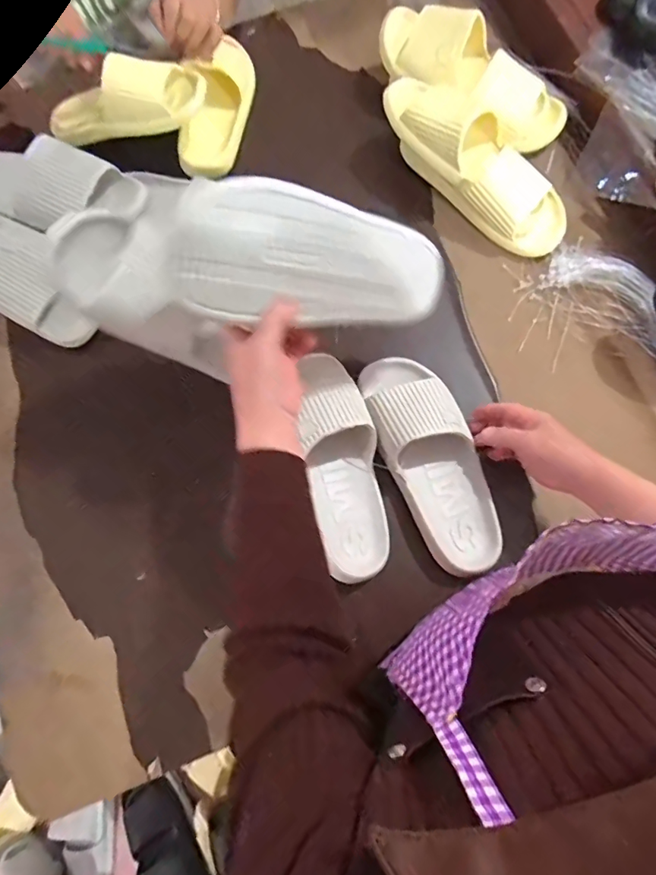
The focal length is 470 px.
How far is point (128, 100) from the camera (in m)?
0.605
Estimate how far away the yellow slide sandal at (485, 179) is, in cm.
63.9
